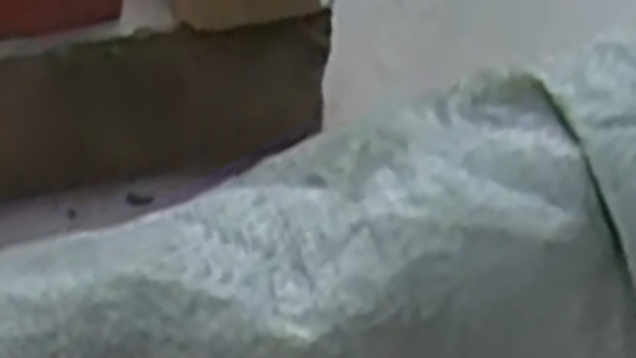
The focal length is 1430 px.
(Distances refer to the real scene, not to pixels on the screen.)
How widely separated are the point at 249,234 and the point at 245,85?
2.273 feet

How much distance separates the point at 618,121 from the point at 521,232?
0.147 ft

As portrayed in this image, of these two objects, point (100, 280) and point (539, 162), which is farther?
point (539, 162)

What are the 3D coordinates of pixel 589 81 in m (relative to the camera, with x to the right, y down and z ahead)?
(0.080, -0.029, 0.428)

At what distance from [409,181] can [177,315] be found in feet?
0.259

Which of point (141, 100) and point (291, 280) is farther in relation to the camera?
point (141, 100)

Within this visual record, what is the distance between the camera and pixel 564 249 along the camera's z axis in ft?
1.356

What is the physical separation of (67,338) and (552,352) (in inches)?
5.56

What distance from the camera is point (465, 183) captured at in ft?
1.340

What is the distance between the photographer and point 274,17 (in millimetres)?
1032

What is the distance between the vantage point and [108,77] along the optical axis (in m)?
1.011

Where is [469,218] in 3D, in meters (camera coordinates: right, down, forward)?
(0.042, 0.011, 0.402)

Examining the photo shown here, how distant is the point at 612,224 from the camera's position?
412 millimetres

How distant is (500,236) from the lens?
0.403 meters

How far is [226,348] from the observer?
380 mm

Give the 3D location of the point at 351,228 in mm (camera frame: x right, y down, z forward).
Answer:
(9, 14, 399)

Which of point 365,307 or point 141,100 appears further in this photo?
point 141,100

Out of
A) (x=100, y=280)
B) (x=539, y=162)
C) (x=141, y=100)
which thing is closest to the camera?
(x=100, y=280)

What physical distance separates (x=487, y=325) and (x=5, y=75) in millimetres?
631

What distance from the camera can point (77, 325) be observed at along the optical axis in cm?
36.9

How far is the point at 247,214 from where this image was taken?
15.95 inches

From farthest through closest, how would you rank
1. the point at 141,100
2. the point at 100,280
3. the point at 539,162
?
the point at 141,100
the point at 539,162
the point at 100,280

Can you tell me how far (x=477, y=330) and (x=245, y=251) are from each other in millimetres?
69
